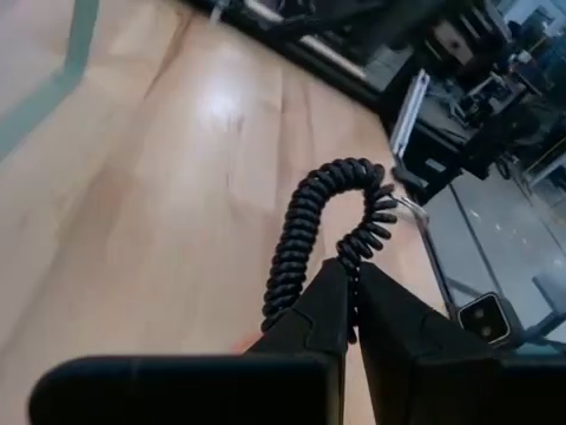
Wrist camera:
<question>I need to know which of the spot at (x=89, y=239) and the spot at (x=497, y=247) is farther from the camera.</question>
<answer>the spot at (x=497, y=247)</answer>
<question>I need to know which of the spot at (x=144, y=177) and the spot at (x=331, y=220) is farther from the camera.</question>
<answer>the spot at (x=331, y=220)</answer>
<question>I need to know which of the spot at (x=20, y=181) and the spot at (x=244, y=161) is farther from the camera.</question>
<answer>the spot at (x=244, y=161)</answer>
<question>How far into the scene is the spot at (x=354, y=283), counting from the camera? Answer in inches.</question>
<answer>3.6 in</answer>
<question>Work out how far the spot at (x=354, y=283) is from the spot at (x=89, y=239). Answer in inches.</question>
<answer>7.6 in</answer>
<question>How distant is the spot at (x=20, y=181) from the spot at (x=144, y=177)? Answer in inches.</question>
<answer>2.9 in</answer>
